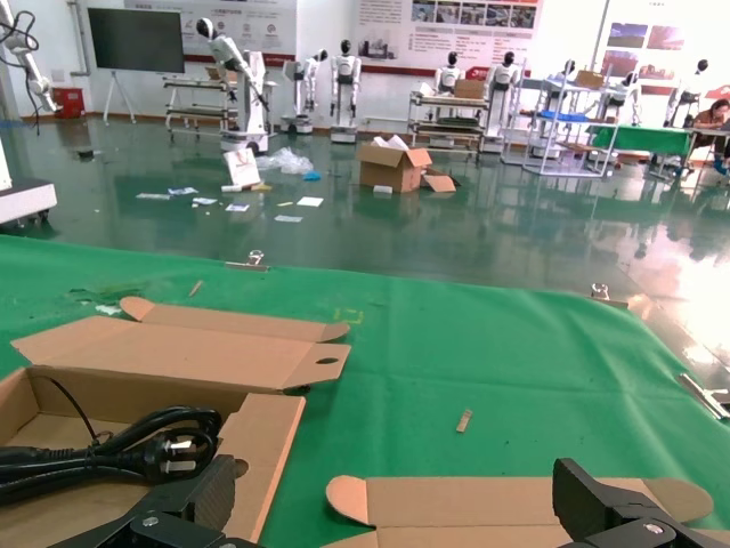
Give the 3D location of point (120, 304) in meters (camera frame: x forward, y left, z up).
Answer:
(0.577, 0.321, -0.035)

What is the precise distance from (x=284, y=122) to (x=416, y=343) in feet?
19.091

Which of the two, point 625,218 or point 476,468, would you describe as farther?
point 625,218

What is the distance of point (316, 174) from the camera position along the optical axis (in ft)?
14.255

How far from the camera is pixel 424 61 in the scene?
554.3 centimetres

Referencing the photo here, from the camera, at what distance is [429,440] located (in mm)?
422

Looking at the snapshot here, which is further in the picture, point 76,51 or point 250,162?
point 76,51

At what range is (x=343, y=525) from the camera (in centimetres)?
33.2

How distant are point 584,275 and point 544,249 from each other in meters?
0.425

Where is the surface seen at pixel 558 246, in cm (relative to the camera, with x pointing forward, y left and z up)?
(333.8, -143.0, 23.3)

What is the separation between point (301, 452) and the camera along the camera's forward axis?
39.9 centimetres

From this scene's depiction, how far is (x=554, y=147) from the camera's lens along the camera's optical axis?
5348 mm

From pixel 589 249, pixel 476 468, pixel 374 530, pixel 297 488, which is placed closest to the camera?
pixel 374 530

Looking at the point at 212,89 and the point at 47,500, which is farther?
the point at 212,89

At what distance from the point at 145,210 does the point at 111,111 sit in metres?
3.566

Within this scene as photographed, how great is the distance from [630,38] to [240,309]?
6164 millimetres

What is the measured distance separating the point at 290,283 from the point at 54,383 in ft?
1.191

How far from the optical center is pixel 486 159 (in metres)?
5.562

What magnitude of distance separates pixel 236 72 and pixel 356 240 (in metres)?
2.898

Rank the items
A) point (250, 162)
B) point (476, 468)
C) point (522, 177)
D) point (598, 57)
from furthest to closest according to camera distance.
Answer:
point (598, 57) → point (522, 177) → point (250, 162) → point (476, 468)

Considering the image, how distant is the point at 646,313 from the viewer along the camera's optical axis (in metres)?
2.475

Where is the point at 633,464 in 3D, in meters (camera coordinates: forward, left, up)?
(0.409, -0.246, -0.173)

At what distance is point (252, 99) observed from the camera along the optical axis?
4911 mm
